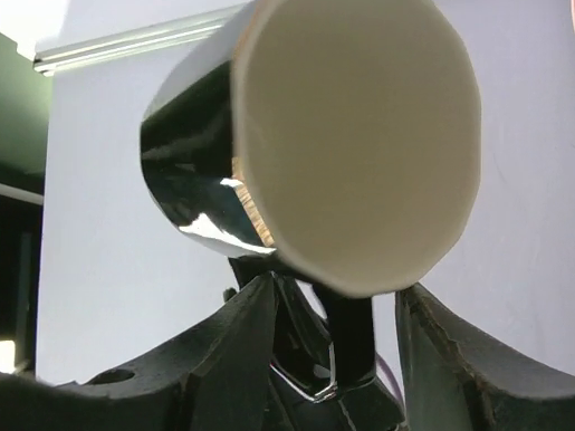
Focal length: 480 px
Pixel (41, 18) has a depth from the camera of 33.3 inches.
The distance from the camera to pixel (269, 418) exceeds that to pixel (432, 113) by 2.9 inches.
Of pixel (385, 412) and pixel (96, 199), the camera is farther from pixel (96, 199).
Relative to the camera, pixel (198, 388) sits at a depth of 2.7 inches.
